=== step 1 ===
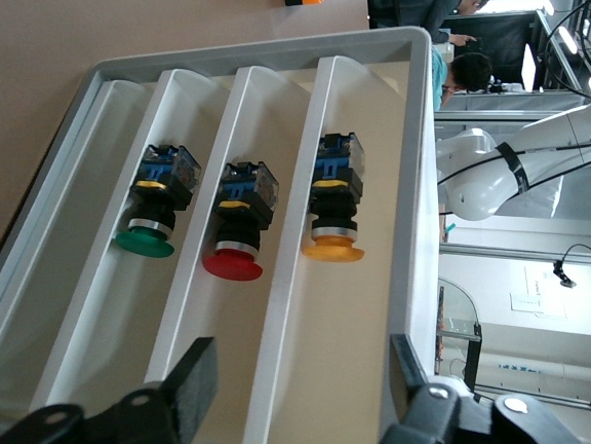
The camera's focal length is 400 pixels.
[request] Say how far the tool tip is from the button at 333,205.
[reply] about 4.2 in
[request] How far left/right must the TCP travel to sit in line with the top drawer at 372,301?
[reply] right 1.4 in
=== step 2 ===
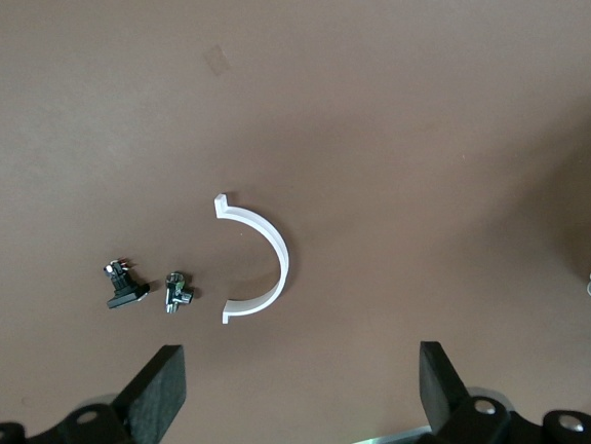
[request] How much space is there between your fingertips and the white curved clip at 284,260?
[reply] about 14.8 in
